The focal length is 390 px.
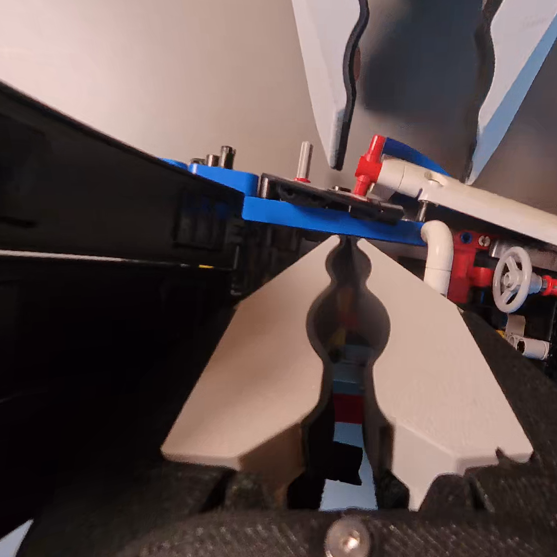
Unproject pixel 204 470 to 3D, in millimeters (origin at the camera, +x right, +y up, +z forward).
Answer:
(-11, -31, 66)

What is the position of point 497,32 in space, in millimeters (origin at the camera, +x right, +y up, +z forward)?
(64, 71, 102)

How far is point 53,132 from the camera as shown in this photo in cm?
7.0

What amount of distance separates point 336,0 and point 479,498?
127 mm

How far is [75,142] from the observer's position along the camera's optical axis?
0.074m

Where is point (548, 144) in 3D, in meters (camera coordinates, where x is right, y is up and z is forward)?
(0.132, 0.065, 0.168)

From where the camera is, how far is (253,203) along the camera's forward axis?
13.1 centimetres

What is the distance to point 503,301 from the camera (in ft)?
0.413

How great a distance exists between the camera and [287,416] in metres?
0.071

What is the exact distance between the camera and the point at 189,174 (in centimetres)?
10.4

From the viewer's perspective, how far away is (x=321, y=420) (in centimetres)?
7.3

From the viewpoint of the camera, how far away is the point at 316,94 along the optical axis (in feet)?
0.425

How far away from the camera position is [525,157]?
170mm
